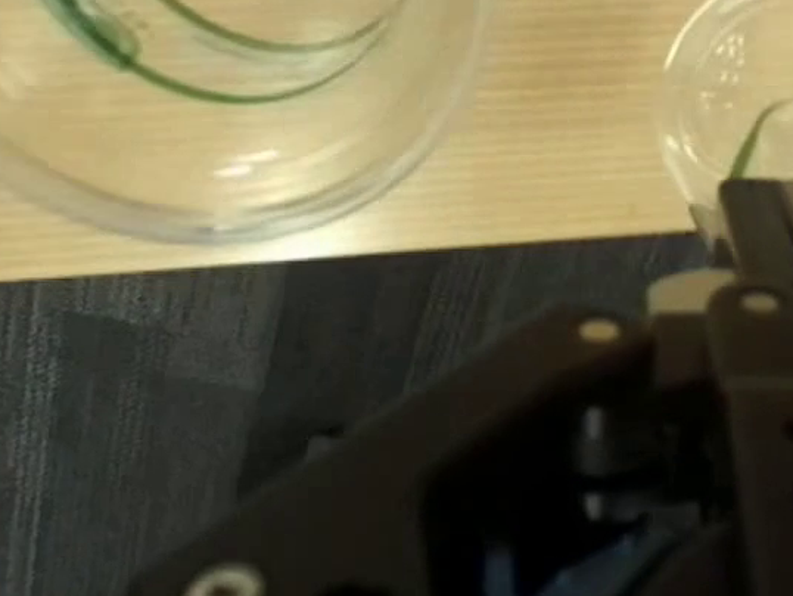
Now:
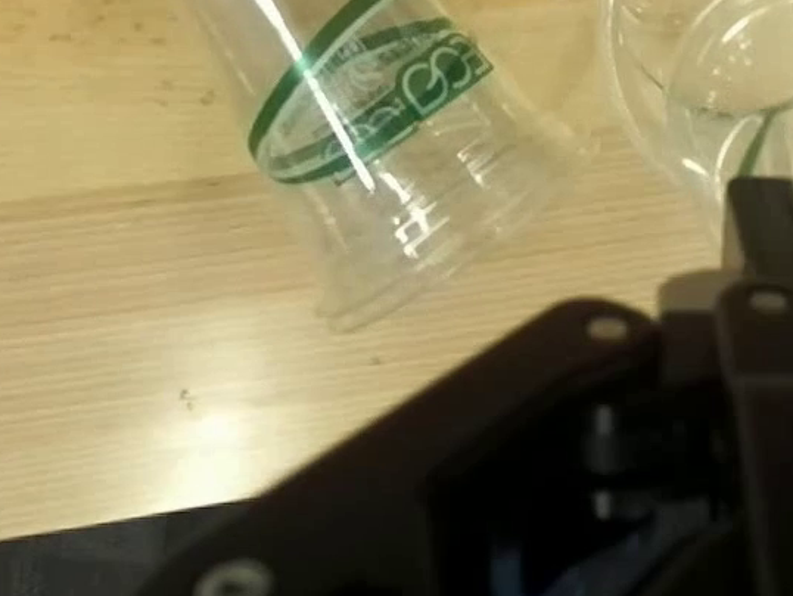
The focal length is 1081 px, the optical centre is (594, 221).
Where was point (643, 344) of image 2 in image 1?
on the gripper
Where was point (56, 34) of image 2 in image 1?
out of view
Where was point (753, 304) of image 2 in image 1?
on the gripper
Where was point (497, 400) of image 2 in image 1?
on the gripper
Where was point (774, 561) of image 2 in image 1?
on the gripper
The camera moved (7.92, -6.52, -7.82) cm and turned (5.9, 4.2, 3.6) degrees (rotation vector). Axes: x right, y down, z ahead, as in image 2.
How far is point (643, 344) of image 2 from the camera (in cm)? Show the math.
Match in image 1: it moves with the camera, so can't triangulate
Depth by eye ≈ 11.9 cm
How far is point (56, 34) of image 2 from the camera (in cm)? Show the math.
Match in image 1: out of view, so can't triangulate
Depth by eye ≈ 33.3 cm
